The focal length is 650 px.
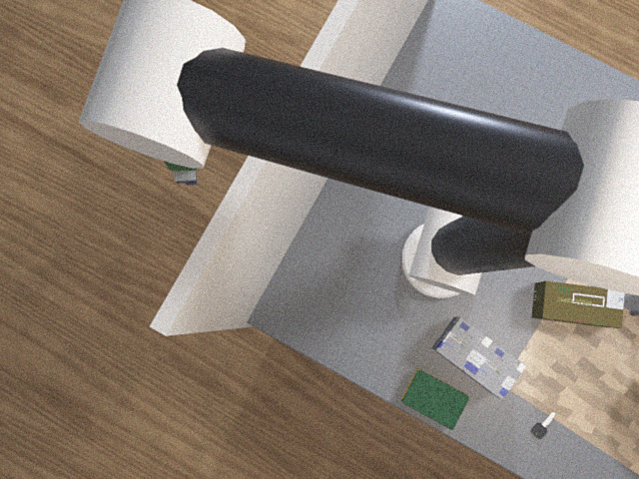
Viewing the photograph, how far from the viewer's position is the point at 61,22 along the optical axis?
1.87 meters

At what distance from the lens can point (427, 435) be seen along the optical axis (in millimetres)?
1661

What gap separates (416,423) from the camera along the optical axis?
5.468 feet

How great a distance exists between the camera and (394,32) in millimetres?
1013

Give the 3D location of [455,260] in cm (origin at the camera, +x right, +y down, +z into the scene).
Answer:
(16.5, 2.6, 78.0)

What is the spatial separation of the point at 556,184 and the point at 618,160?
0.04 m

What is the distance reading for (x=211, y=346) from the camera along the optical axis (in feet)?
5.68

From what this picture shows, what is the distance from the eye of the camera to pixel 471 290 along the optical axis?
0.89 m

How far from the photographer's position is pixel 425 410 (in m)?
1.04

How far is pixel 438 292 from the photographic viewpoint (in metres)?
1.06

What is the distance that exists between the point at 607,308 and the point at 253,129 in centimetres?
75.1

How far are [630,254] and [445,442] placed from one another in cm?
137.9

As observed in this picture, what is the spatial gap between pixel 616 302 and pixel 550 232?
0.67 m

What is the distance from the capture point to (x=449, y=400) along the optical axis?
1.04m

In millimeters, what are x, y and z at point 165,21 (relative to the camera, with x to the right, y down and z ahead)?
(-113, -160, 480)

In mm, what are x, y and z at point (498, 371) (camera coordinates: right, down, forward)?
(278, 205, 992)

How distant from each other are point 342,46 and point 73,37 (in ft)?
4.47
